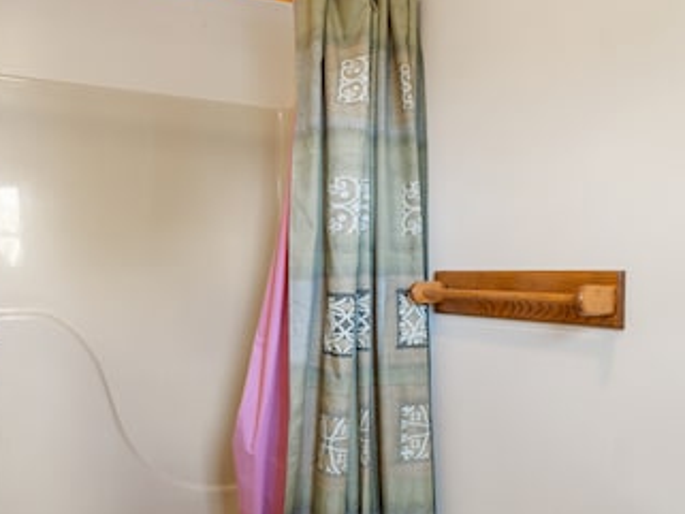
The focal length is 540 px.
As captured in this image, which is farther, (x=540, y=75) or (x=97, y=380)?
(x=97, y=380)

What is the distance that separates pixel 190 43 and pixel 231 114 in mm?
274

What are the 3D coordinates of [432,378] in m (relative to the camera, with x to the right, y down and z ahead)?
(0.21, 0.31, 1.41)

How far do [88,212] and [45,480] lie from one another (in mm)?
875

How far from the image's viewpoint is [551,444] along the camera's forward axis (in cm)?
116

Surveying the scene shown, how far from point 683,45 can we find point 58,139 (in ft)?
5.21

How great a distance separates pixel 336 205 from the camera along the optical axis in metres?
1.27

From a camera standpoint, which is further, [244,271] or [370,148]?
[244,271]

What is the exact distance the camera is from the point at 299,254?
4.14ft

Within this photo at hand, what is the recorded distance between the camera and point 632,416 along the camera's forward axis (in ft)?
3.40

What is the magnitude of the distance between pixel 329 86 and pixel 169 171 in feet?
2.66

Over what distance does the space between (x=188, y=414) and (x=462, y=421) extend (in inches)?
38.4

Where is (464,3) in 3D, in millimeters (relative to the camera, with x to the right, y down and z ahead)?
(269, -601, 1415)

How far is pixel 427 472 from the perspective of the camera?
4.28ft

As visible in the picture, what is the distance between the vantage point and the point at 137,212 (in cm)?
178

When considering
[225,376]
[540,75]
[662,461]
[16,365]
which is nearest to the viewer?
[662,461]

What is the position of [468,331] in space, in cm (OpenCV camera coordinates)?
(28, 18, 134)

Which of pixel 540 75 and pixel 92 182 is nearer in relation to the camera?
pixel 540 75

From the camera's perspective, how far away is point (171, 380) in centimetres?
181

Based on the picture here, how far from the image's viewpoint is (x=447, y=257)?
1.40m

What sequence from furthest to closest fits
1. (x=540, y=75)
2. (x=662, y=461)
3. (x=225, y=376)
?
(x=225, y=376), (x=540, y=75), (x=662, y=461)

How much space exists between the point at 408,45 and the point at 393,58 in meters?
0.04

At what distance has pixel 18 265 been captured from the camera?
1556 millimetres
